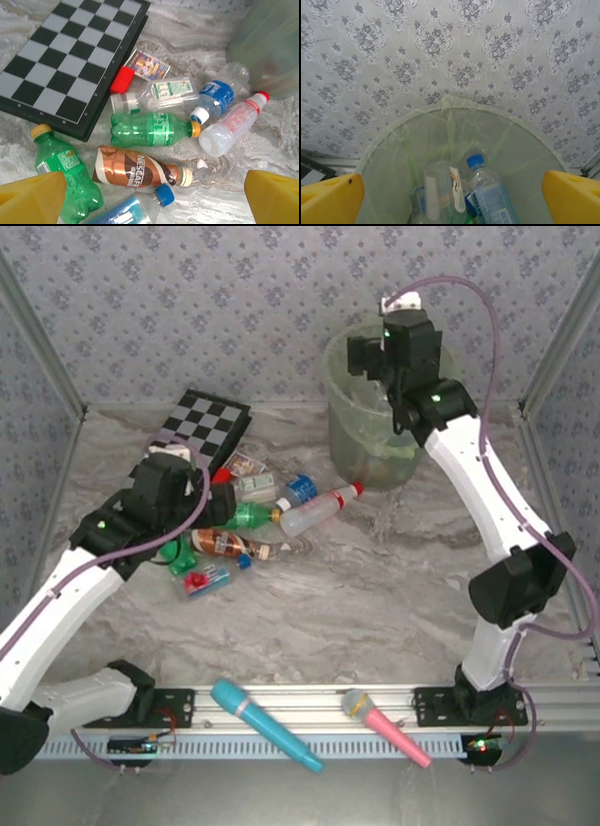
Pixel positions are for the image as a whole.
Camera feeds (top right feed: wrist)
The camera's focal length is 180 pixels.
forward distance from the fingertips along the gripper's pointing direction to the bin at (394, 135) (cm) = 15.2
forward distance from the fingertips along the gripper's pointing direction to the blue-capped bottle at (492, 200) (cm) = 14.4
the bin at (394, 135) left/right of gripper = left
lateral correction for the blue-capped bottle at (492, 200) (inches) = 2.8 right
